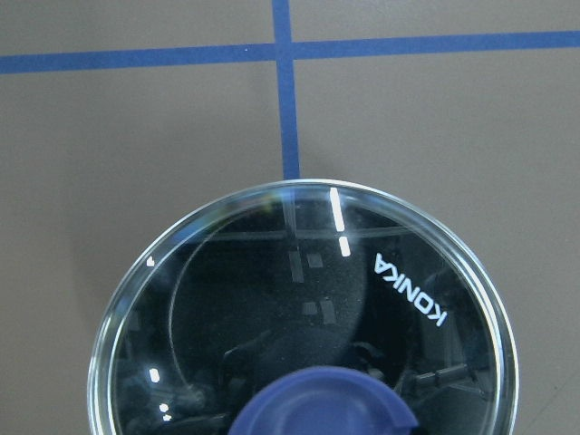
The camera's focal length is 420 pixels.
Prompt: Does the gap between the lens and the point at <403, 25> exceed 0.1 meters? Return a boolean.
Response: True

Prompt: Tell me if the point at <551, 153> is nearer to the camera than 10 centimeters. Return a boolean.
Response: False

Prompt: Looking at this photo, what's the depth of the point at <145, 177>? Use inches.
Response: About 9.8 inches.

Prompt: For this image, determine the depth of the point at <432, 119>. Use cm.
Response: About 25.6 centimeters.

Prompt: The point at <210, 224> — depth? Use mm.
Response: About 212 millimeters.

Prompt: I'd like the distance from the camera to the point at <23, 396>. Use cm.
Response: About 25.2 centimeters.

